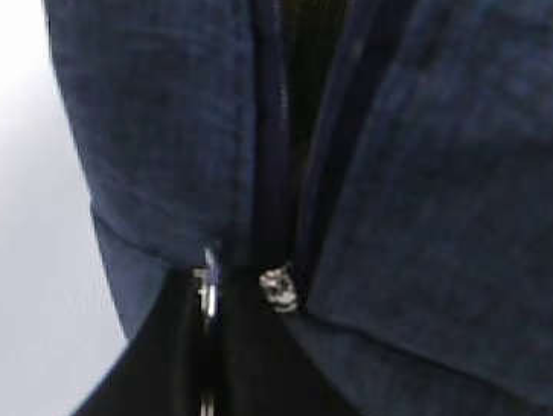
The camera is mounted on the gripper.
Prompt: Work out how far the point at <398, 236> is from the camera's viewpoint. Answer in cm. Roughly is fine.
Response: about 10 cm

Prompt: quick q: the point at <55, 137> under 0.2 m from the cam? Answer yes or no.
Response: no

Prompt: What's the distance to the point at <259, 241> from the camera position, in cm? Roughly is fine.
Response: about 12 cm

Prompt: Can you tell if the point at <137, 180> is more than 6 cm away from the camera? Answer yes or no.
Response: yes

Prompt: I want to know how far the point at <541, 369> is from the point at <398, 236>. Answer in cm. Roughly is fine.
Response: about 3 cm

